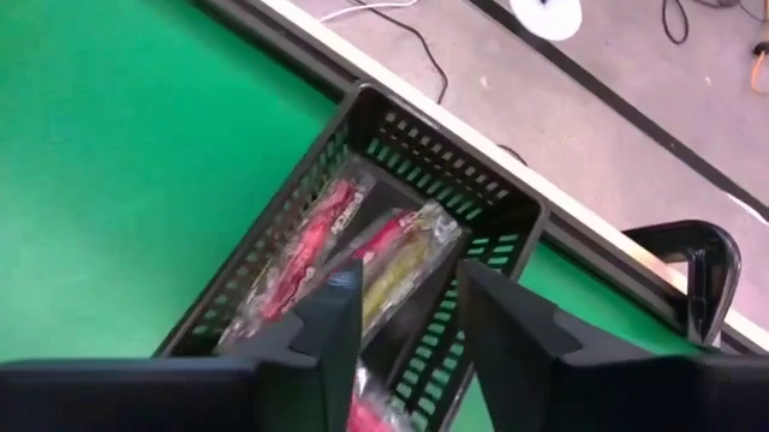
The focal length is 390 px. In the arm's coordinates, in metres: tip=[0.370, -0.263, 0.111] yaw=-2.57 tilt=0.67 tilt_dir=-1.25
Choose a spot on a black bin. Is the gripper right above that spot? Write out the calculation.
Black bin: at (404, 330)
Spot straight below the gripper: (367, 303)
Error right in the picture ≈ 0.020 m
Error up in the picture ≈ -0.013 m
Picture right, in the arm's axes = (cos(yaw), sin(yaw)) = (cos(-2.57), sin(-2.57)) = (-0.841, -0.541)
Picture up, in the arm's axes = (-sin(yaw), cos(yaw)) = (0.541, -0.841)
Move = error right × picture right + error up × picture up = 0.020 × (-0.841, -0.541) + (-0.013) × (0.541, -0.841) = (-0.024, 0.000) m
Target = tip + move = (0.370, -0.263) + (-0.024, 0.000) = (0.346, -0.263) m
Distance to move = √((-0.024)² + 0.000²) = 0.024 m
Lined up (within 0.02 m)? 0.024 ≥ 0.02, so no
